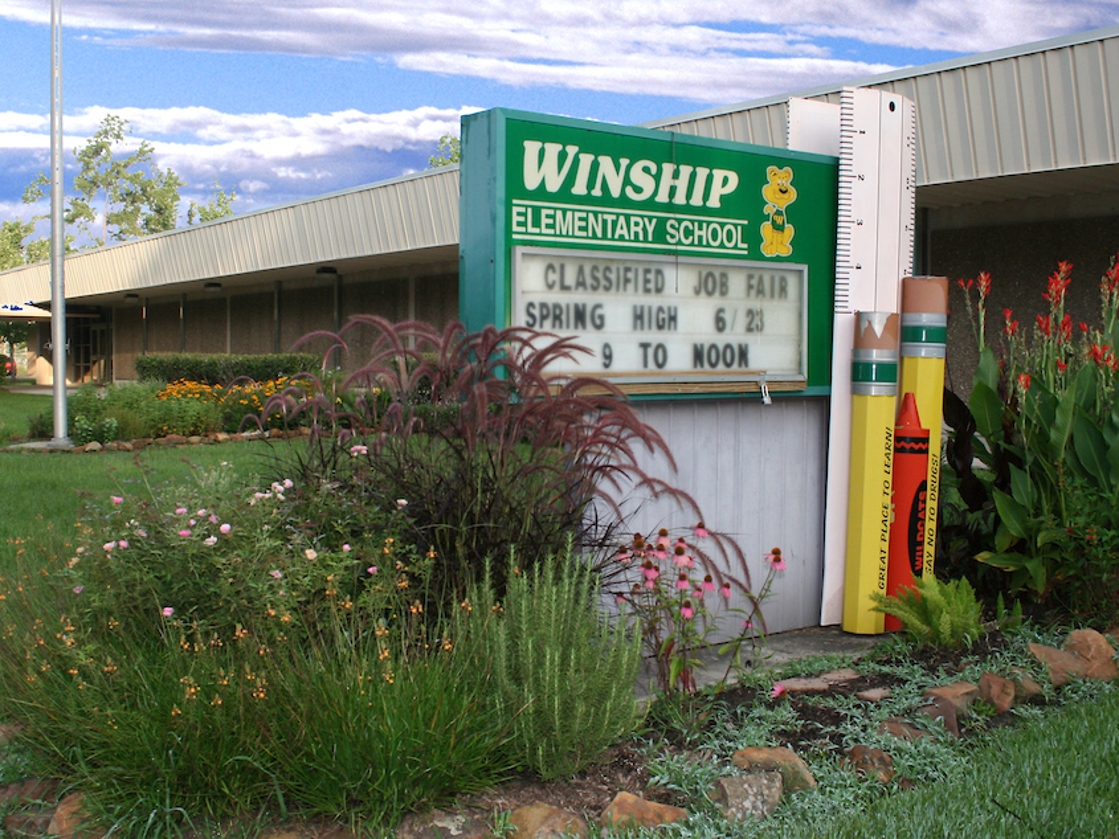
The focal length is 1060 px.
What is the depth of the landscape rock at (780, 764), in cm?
355.7
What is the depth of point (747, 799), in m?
3.379
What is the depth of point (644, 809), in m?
3.236
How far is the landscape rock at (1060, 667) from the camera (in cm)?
469.9
